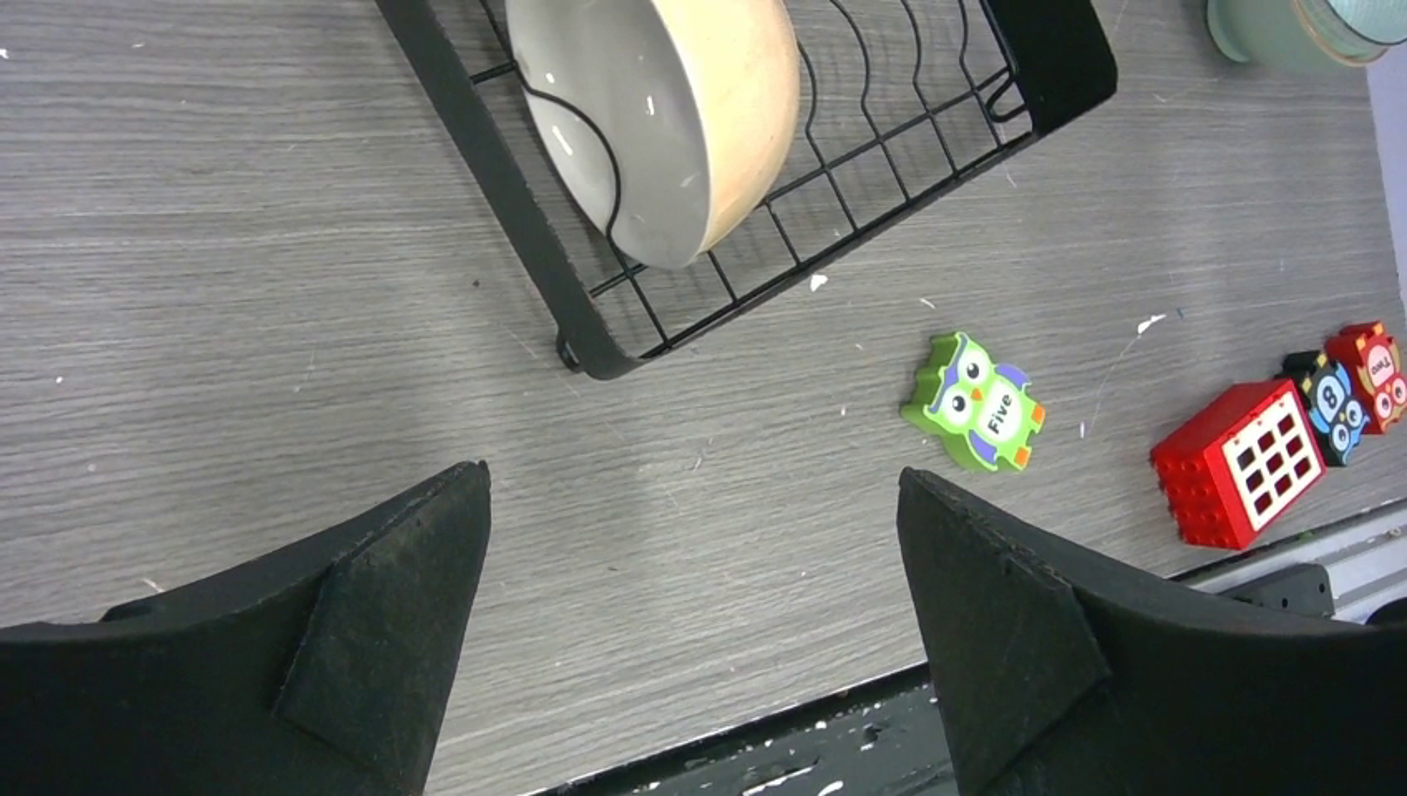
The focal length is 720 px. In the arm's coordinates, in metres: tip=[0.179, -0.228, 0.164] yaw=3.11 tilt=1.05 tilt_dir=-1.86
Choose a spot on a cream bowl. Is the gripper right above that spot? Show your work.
Cream bowl: pixel (701, 140)
Where the gripper would land: (540, 490)
Error right in the picture: about 0.016 m
Error up in the picture: about 0.096 m
Picture right, in the arm's axes = (cos(yaw), sin(yaw)) = (cos(3.11), sin(3.11)) = (-1.000, 0.032)
Picture up, in the arm's axes = (-sin(yaw), cos(yaw)) = (-0.032, -1.000)
Move = error right * picture right + error up * picture up = 0.016 * (-1.000, 0.032) + 0.096 * (-0.032, -1.000) = (-0.019, -0.095) m
Target = tip + move = (0.179, -0.228) + (-0.019, -0.095) = (0.160, -0.323) m
Distance to move = sqrt((-0.019)^2 + (-0.095)^2) = 0.097 m
Lined up (within 0.02 m)? 0.097 >= 0.02, so no
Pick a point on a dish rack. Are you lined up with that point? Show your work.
Dish rack: pixel (944, 82)
Where the gripper would land: (540, 490)
Error right in the picture: about 0.193 m
Error up in the picture: about 0.208 m
Picture right, in the arm's axes = (cos(yaw), sin(yaw)) = (cos(3.11), sin(3.11)) = (-1.000, 0.032)
Picture up, in the arm's axes = (-sin(yaw), cos(yaw)) = (-0.032, -1.000)
Move = error right * picture right + error up * picture up = 0.193 * (-1.000, 0.032) + 0.208 * (-0.032, -1.000) = (-0.200, -0.202) m
Target = tip + move = (0.179, -0.228) + (-0.200, -0.202) = (-0.021, -0.430) m
Distance to move = sqrt((-0.200)^2 + (-0.202)^2) = 0.284 m
Lined up (within 0.02 m)? 0.284 >= 0.02, so no
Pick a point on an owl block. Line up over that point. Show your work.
Owl block: pixel (974, 407)
Where the gripper would land: (540, 490)
Error right in the picture: about 0.205 m
Error up in the picture: about 0.041 m
Picture right, in the arm's axes = (cos(yaw), sin(yaw)) = (cos(3.11), sin(3.11)) = (-1.000, 0.032)
Picture up, in the arm's axes = (-sin(yaw), cos(yaw)) = (-0.032, -1.000)
Move = error right * picture right + error up * picture up = 0.205 * (-1.000, 0.032) + 0.041 * (-0.032, -1.000) = (-0.206, -0.034) m
Target = tip + move = (0.179, -0.228) + (-0.206, -0.034) = (-0.027, -0.262) m
Distance to move = sqrt((-0.206)^2 + (-0.034)^2) = 0.209 m
Already lined up (within 0.02 m)? 0.209 >= 0.02, so no
